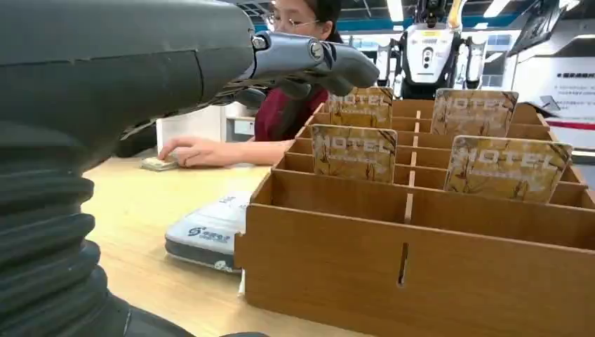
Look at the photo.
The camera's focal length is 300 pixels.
Measured in 3D, the distance from the spot at [422, 87] to the spot at [388, 109] is 1.948 m.
Ranking the spot at [324, 184] and the spot at [422, 87] by depth, the farther comes out as the spot at [422, 87].
The segment joining the spot at [512, 314] and the spot at [578, 295] has a length of 0.030 m.
The range offset of the spot at [388, 109] beyond the spot at [578, 295] is 0.109 m.
As far as I can tell, the spot at [328, 232] is 0.171 m from the camera.
